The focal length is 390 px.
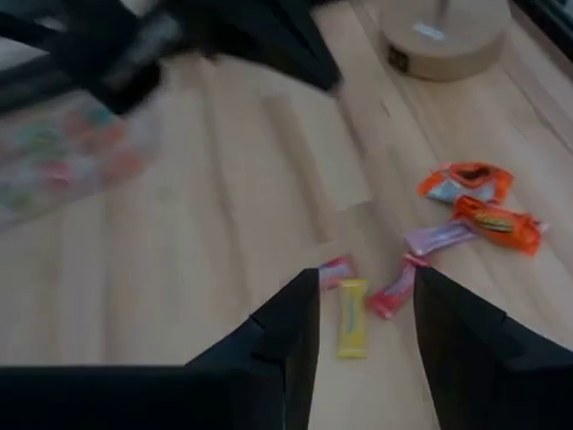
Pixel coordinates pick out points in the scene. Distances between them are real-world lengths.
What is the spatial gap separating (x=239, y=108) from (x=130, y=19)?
0.918ft

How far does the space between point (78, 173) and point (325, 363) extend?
0.344 m

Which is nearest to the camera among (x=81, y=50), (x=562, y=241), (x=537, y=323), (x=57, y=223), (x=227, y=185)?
(x=81, y=50)

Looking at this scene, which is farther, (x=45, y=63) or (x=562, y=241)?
(x=45, y=63)

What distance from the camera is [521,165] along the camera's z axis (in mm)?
343

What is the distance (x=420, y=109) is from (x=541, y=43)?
0.161 meters

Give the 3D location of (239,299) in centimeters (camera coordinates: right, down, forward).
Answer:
(-4.1, 7.4, 34.7)

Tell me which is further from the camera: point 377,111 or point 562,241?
point 377,111

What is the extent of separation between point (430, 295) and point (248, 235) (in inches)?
11.81

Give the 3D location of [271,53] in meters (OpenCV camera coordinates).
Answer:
(-0.007, -0.083, 0.201)

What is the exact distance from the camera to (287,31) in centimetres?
19.5

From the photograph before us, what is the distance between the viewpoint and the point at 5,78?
0.559 meters

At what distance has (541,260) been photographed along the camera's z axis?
29.9 centimetres

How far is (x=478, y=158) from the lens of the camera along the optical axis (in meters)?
0.357

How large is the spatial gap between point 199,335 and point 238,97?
0.277 m

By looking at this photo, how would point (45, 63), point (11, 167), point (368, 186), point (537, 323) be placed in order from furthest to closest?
point (45, 63) → point (11, 167) → point (368, 186) → point (537, 323)

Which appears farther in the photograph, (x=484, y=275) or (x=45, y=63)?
(x=45, y=63)

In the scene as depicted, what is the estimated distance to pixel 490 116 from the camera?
0.376 metres

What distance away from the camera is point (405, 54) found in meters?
0.405

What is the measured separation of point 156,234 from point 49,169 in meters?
0.168

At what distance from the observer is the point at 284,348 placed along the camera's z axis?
6.4 centimetres

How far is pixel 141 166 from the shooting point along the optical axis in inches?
17.65

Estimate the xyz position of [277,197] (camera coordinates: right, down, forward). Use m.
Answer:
(-0.008, -0.017, 0.389)
